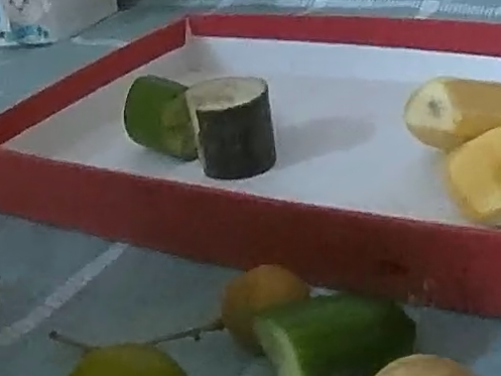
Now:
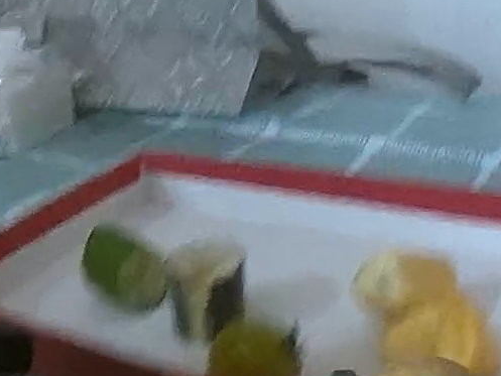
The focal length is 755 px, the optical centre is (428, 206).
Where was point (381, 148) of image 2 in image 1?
[436, 10]
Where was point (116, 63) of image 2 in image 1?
out of view
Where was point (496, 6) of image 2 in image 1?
out of view
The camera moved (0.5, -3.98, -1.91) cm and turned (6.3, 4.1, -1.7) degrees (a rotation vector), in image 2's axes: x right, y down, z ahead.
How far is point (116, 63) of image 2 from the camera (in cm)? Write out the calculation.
Same point in image 1: out of view, so can't triangulate
Depth ≈ 63.0 cm
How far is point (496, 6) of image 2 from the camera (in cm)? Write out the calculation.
Same point in image 1: out of view, so can't triangulate
Depth ≈ 84.4 cm
